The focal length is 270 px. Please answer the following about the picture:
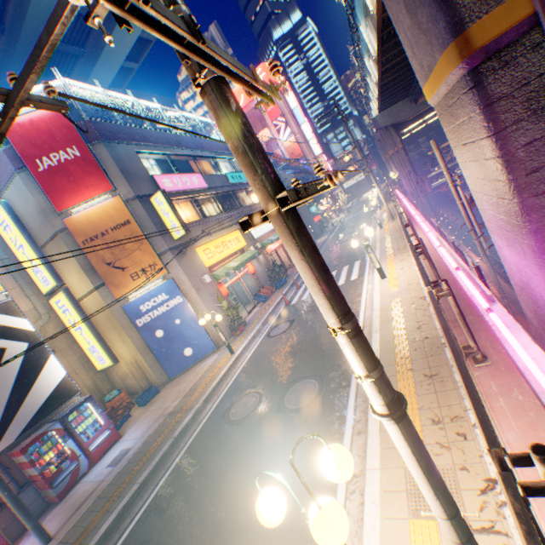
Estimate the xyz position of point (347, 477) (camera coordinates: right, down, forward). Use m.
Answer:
(0.61, 1.69, 2.25)

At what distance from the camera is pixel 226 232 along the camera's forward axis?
18.9 meters

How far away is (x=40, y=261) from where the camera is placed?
42.9 ft

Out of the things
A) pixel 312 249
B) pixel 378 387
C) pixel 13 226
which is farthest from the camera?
pixel 13 226

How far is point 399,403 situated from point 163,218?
14.5 m

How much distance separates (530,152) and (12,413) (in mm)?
14726

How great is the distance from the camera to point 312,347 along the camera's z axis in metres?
9.52

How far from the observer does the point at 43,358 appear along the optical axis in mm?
10062

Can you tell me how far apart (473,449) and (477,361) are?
1233 mm

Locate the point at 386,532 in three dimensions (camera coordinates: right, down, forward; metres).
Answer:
(1.45, 3.31, 3.47)

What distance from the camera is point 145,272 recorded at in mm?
13320

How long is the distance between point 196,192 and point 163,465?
585 inches

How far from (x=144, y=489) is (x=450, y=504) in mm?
7922

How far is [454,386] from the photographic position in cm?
489

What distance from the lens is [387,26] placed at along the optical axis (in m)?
12.8

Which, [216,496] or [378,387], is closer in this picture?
[378,387]

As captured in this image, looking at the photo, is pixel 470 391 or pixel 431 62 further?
pixel 431 62

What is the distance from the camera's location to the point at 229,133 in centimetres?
178

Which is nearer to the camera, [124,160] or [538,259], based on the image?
[538,259]

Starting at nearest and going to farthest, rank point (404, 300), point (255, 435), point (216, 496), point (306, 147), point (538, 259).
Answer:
point (538, 259) < point (216, 496) < point (255, 435) < point (404, 300) < point (306, 147)

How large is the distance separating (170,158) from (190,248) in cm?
641

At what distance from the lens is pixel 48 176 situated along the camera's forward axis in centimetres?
1218

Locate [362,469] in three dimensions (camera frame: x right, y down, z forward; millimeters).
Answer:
(1513, 3320, 4590)
